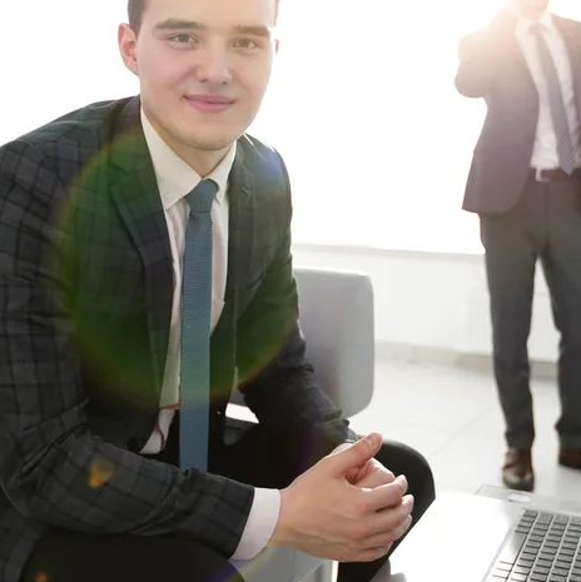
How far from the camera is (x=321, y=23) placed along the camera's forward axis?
16.1ft

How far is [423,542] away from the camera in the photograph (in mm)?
1078

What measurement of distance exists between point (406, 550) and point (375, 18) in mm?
4205

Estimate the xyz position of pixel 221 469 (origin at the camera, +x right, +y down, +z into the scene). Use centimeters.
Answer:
(-11, 29, 132)

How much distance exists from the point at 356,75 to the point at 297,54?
1.39ft

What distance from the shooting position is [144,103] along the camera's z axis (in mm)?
1159

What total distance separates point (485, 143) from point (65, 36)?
4180 mm

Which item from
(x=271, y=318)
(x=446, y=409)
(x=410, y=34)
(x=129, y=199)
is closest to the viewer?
(x=129, y=199)

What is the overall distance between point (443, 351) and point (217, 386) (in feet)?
11.9

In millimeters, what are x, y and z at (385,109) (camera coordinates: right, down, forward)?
(567, -1088, 4798)

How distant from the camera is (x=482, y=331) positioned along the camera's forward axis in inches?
180

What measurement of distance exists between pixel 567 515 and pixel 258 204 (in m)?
0.65

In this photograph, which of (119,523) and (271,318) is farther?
(271,318)

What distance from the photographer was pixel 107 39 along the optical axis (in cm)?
578

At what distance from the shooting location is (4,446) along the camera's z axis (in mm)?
977

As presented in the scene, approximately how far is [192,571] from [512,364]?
6.88ft

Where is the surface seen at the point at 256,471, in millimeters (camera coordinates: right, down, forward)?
(-56, 292, 1324)

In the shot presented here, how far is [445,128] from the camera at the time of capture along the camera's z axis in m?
4.63

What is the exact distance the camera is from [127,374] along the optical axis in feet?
3.72

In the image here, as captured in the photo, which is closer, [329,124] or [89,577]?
[89,577]

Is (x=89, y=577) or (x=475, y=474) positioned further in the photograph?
(x=475, y=474)

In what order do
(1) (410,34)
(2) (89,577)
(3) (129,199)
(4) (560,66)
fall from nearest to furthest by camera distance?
1. (2) (89,577)
2. (3) (129,199)
3. (4) (560,66)
4. (1) (410,34)

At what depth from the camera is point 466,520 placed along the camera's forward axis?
114cm
